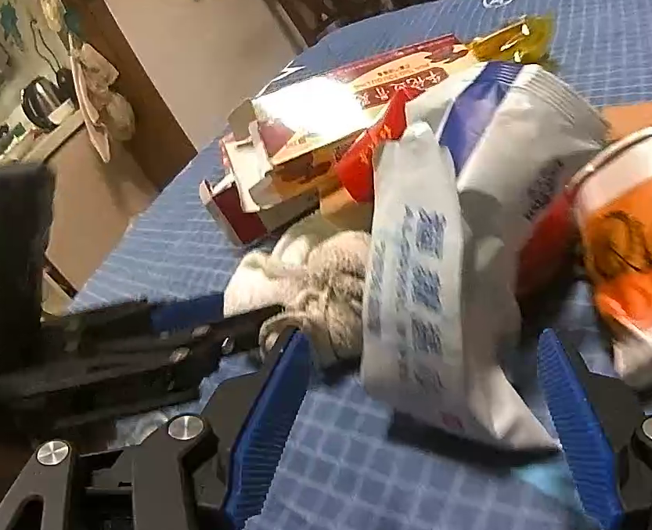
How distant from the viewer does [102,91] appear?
1.333 metres

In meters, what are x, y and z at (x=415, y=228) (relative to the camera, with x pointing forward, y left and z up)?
(0.131, -0.025, 0.010)

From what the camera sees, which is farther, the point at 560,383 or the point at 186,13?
the point at 186,13

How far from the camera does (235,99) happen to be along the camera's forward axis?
5.515ft

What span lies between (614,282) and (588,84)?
21.7cm

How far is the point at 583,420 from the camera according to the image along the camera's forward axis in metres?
0.074

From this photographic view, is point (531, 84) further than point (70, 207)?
No

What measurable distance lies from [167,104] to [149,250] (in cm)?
115.6

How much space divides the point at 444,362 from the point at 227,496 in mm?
78

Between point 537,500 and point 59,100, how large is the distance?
75.43 inches

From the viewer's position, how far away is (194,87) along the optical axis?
1.526 m

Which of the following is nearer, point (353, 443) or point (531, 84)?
point (531, 84)

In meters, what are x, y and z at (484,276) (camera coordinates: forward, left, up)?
(0.130, -0.044, -0.004)

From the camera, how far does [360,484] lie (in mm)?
181

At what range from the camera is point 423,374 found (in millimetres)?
137

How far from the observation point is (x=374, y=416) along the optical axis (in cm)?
20.1

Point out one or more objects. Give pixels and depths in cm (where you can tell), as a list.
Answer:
- orange-and-white packet (651,256): 13.3 cm
- white plastic bag (424,279): 12.9 cm
- cloths (307,279)

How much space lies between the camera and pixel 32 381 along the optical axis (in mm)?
129
